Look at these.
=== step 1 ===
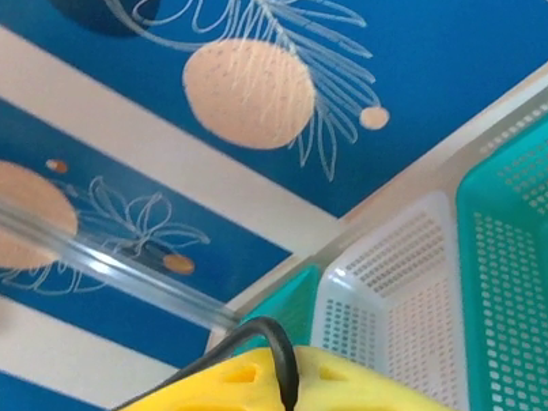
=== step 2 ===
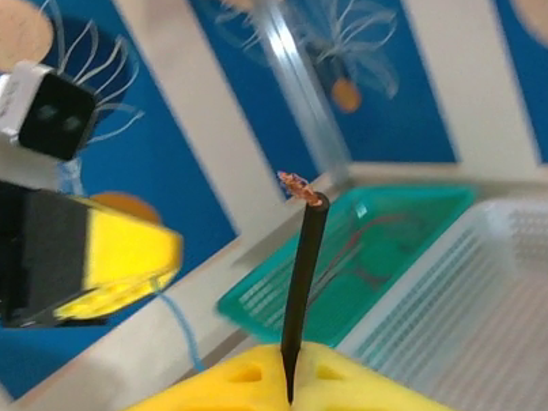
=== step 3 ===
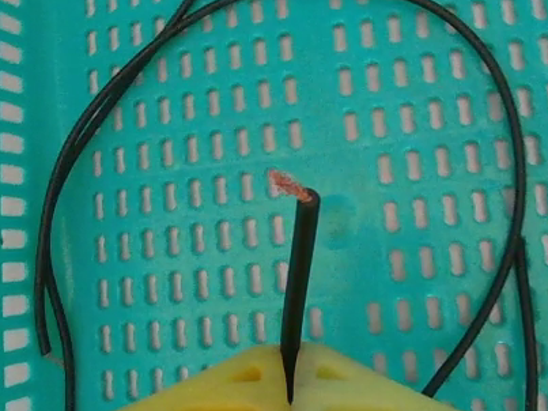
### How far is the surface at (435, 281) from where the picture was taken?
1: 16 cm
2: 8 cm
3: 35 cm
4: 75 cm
1

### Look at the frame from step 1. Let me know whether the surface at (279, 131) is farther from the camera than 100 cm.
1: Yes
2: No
2

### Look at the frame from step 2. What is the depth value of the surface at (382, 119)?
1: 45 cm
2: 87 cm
2

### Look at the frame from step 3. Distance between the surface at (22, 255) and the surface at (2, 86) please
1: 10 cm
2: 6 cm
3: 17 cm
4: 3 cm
2

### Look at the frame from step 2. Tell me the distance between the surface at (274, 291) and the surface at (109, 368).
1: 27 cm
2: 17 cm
1

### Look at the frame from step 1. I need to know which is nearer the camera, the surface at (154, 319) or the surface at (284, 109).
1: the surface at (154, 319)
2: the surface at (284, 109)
2

